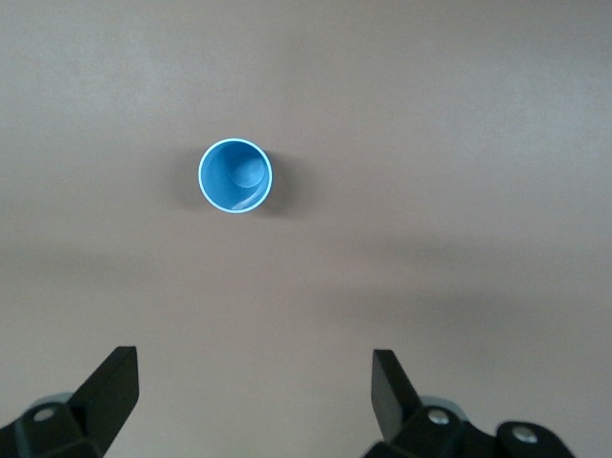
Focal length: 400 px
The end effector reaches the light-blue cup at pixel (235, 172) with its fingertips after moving 0.050 m to the left, 0.070 m up and 0.367 m forward.
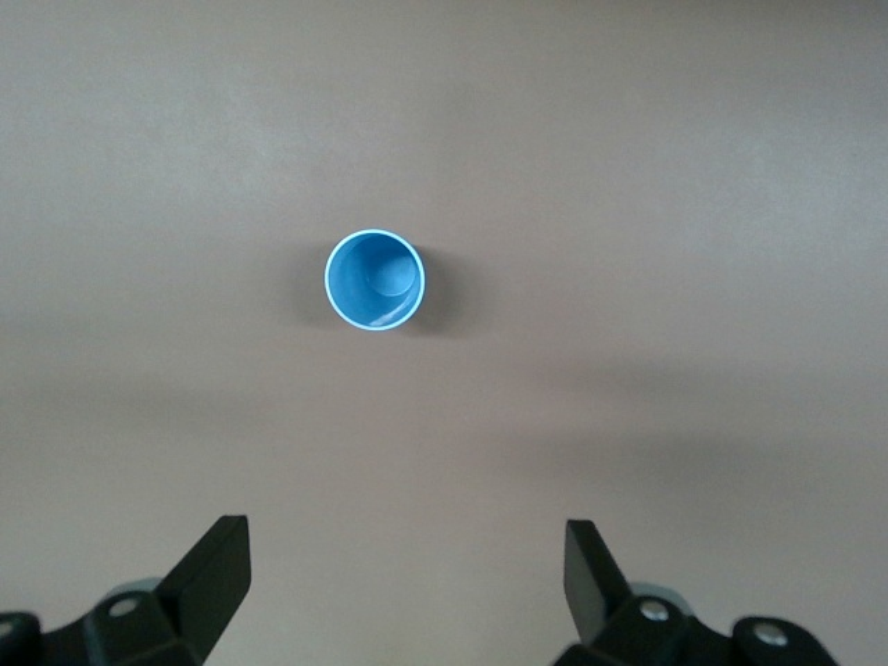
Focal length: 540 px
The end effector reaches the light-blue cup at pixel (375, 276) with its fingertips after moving 0.055 m to the left, 0.074 m up and 0.365 m forward.
